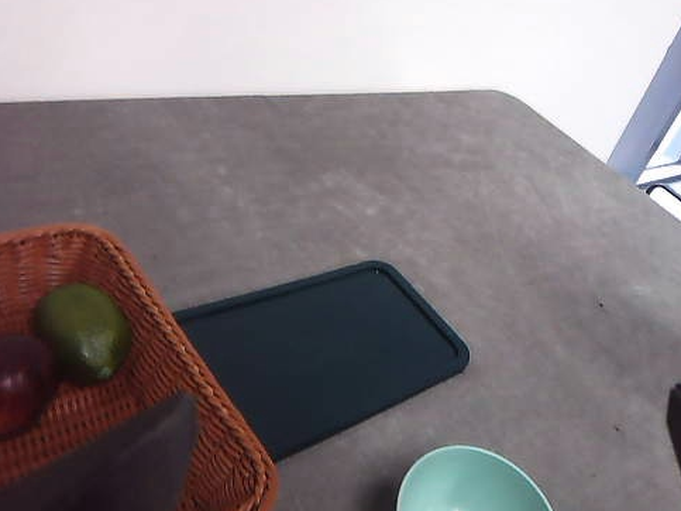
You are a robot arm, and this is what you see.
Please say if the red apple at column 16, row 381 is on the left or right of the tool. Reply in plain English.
Should be left.
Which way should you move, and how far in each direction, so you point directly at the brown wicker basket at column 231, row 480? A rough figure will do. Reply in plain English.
Jog 13 cm left and 21 cm down.
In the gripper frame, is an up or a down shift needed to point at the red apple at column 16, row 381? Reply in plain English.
Go down.
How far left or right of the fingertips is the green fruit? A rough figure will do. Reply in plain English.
Just about 24 cm left.
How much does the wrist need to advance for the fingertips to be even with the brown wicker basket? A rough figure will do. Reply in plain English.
23 cm forward.
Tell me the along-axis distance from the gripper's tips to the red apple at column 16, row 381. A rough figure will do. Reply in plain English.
About 24 cm.
